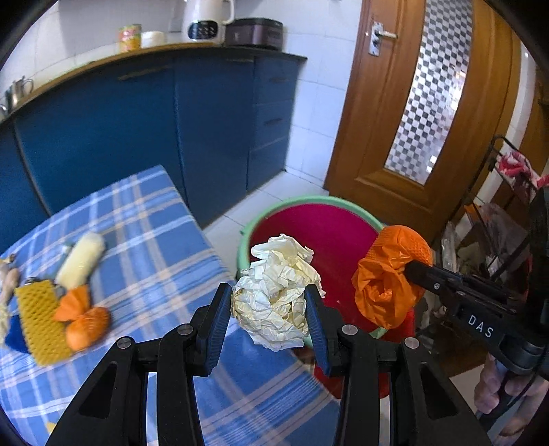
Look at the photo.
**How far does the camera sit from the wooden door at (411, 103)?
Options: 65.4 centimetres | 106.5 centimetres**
65.4 centimetres

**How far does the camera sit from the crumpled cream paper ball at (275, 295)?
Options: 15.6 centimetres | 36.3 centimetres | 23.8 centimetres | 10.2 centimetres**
10.2 centimetres

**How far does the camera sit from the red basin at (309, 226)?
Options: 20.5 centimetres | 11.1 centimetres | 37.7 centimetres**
37.7 centimetres

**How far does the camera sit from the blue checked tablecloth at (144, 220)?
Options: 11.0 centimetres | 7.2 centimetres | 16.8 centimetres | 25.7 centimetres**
25.7 centimetres

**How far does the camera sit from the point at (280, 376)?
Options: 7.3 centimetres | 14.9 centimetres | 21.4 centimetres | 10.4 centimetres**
14.9 centimetres

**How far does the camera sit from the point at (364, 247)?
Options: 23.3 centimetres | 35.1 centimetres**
35.1 centimetres

